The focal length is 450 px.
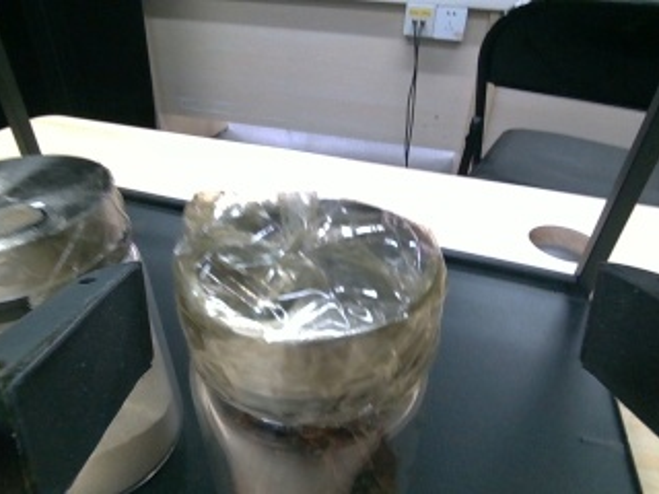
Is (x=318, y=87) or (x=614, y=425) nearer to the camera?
(x=614, y=425)

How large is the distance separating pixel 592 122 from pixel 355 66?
2.401 ft

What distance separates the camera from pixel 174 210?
36.9 cm

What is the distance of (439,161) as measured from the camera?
1.532m

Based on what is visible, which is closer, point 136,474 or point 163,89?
point 136,474

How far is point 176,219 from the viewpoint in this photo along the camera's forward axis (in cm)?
35.7

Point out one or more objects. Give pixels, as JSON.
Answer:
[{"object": "film-covered jar", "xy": [309, 299]}]

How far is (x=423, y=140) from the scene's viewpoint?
1531 millimetres

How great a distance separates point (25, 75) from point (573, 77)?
1.382 meters

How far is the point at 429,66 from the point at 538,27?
693mm

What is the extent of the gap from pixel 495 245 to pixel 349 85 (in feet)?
4.159

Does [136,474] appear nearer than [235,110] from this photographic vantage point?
Yes

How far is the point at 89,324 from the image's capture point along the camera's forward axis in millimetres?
76

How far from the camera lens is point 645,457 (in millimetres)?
216

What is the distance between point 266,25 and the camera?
58.30 inches

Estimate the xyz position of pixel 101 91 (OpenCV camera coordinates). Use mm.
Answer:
(-650, -444, 1266)

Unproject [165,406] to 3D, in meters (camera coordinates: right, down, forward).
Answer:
(-0.070, 0.068, 0.189)

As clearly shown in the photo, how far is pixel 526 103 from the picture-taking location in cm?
132.0
